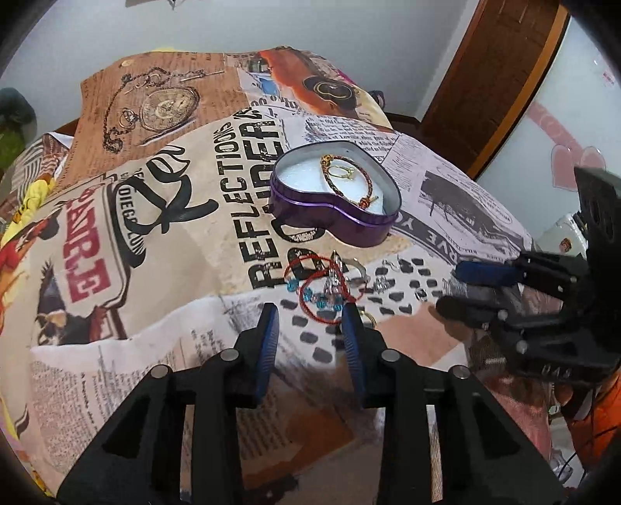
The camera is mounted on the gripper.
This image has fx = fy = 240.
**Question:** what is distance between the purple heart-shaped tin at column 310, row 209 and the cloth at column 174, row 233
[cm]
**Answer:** Straight line: 9.6 cm.

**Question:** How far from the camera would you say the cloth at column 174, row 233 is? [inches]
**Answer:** Around 5.6 in.

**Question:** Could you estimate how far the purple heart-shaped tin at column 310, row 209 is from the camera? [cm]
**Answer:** Roughly 16.4 cm.

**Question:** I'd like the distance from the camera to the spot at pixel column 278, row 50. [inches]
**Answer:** 21.7 in, roughly.

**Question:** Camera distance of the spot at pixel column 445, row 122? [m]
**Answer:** The depth is 1.573 m.

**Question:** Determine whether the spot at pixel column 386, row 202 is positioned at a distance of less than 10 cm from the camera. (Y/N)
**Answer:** N.

